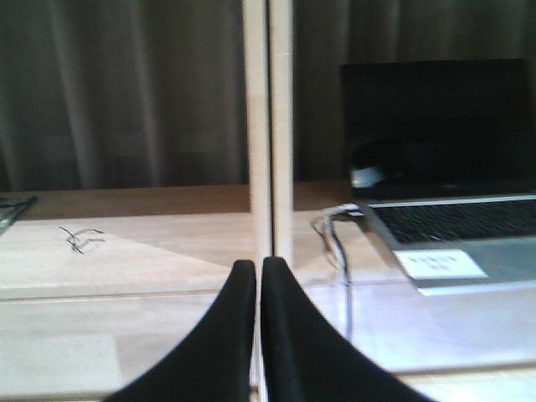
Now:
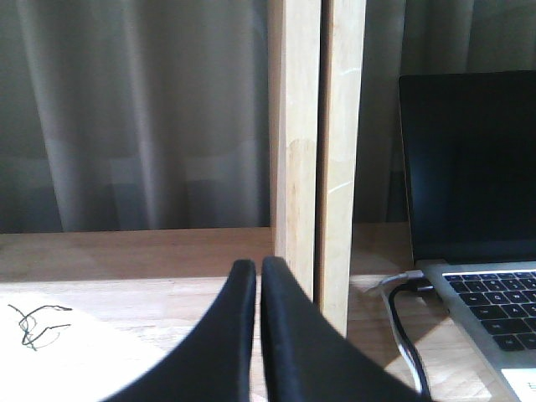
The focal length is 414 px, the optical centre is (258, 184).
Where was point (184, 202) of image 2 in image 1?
[180, 167]
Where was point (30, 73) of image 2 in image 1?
[57, 64]
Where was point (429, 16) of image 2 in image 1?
[368, 19]
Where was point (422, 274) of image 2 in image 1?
[354, 205]
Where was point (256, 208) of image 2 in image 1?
[238, 171]
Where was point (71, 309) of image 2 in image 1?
[102, 232]
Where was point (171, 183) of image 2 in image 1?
[169, 152]
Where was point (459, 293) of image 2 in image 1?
[377, 215]
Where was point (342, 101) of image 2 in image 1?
[280, 73]
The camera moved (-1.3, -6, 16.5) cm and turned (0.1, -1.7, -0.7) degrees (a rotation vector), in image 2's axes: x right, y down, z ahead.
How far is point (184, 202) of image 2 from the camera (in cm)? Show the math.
Same point in image 1: (180, 167)
Lens distortion: small
Corrected for the turn = (180, 167) rotated by (-0.1, 1.7, 0.7) degrees = (193, 167)
Disparity in y = 167 - 202 = -35 px
Pixels from centre = 167 - 184 = -17 px
Depth = (focal length · move down - pixels from centre · move ahead) / disparity = (414 · (-6) - (-17) · 16.5) / (-35) = (-2484 - (-280.5)) / (-35) = -2203.5 / (-35) = 63.0 cm
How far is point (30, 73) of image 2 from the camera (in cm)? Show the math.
Same point in image 1: (57, 64)
Lens distortion: small
Corrected for the turn = (57, 64) rotated by (-0.1, 1.7, 0.7) degrees = (74, 64)
Disparity in x = 74 - 30 = 44 px
Pixels from centre = 74 - 258 = -184 px
Depth = (focal length · move right - pixels from centre · move ahead) / disparity = (414 · (-1.3) - (-184) · 16.5) / 44 = (-538.2 - (-3036)) / 44 = 2497.8 / 44 = 56.8 cm
